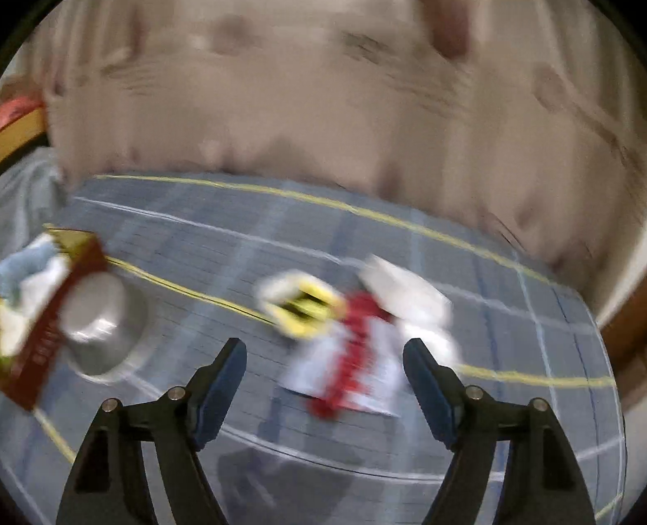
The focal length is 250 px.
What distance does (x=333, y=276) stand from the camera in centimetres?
28.2

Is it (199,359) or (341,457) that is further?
(199,359)

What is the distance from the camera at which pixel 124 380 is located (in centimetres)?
15.2

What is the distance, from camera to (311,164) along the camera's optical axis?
1.295 ft

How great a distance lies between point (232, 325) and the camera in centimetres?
21.6

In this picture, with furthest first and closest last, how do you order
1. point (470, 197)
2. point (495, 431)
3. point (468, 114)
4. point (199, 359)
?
1. point (470, 197)
2. point (468, 114)
3. point (199, 359)
4. point (495, 431)

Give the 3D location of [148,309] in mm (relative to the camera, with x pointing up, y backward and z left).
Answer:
(-45, -211, 178)

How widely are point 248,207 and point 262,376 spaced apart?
0.255 metres

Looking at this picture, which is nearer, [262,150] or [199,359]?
[199,359]

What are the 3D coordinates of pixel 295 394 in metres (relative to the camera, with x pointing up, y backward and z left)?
(-0.102, -0.177, 0.022)

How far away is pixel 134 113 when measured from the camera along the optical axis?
0.366 meters

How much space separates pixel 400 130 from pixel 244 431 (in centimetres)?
40.1

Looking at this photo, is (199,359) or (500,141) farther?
(500,141)

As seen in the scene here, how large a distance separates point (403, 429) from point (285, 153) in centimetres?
40.6

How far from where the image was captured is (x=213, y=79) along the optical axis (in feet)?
1.034

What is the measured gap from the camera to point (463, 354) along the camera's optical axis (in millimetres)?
218

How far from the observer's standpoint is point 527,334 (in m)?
0.246

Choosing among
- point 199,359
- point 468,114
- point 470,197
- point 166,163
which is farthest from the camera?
point 166,163

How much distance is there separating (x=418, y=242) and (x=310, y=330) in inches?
8.92

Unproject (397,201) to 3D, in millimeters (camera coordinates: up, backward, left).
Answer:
(100, -397, -121)

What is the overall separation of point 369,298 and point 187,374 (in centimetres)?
16.5

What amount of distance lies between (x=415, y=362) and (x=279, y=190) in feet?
1.164

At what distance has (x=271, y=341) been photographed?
210 millimetres
